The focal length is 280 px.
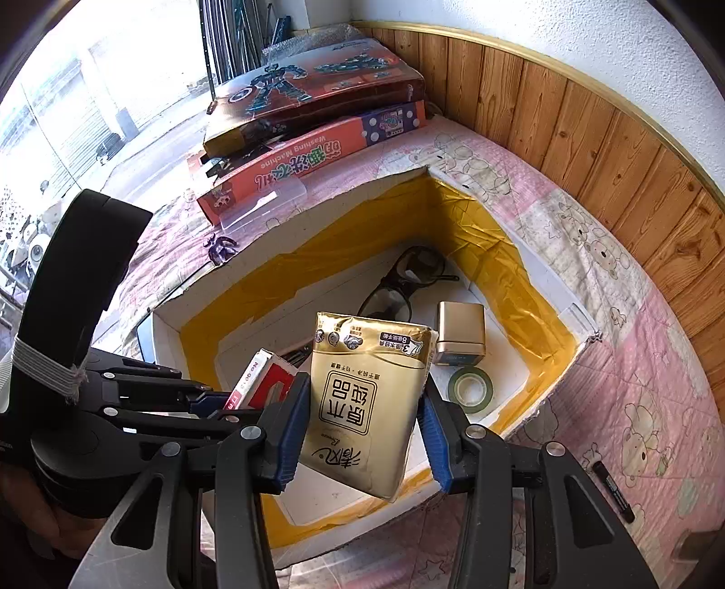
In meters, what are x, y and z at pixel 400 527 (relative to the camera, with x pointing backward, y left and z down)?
(-0.203, -0.036, 0.210)

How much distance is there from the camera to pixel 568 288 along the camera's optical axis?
171 mm

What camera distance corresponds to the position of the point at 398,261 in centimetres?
30.9

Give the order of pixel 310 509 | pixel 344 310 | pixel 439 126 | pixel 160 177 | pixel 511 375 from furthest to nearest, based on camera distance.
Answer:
1. pixel 160 177
2. pixel 439 126
3. pixel 344 310
4. pixel 511 375
5. pixel 310 509

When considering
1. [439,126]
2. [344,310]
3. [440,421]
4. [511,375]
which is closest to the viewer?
[440,421]

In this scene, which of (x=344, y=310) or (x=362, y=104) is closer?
(x=344, y=310)

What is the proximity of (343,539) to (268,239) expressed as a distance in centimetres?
23.1

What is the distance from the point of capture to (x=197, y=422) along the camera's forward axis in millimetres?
101

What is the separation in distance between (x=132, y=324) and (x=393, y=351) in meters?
0.448

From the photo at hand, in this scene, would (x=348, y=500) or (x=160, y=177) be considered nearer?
(x=348, y=500)

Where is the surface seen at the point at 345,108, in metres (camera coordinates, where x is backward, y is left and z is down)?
(-0.418, 0.030, -0.367)

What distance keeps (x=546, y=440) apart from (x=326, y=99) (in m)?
0.604

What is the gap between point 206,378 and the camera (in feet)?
0.788

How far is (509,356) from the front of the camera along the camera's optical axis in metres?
0.267

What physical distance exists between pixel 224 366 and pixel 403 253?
10.02 inches

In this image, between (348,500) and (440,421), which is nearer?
(440,421)

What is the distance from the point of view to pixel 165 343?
0.197m

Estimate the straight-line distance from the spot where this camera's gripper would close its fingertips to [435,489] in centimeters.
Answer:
7.8

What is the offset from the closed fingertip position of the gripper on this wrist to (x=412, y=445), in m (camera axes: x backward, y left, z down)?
(-0.113, -0.047, 0.096)

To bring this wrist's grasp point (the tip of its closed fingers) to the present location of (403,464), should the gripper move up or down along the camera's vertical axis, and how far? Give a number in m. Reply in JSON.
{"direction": "down", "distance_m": 0.024}

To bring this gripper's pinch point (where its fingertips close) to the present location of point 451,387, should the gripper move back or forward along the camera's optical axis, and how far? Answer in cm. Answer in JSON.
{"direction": "forward", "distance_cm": 12.6}

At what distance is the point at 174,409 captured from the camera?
12.8 cm

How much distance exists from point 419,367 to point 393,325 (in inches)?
0.74

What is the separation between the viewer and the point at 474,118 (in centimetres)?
46.7

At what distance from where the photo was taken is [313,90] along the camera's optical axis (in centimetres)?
41.7

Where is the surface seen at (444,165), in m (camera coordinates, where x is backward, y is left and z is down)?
(-0.425, -0.142, -0.246)
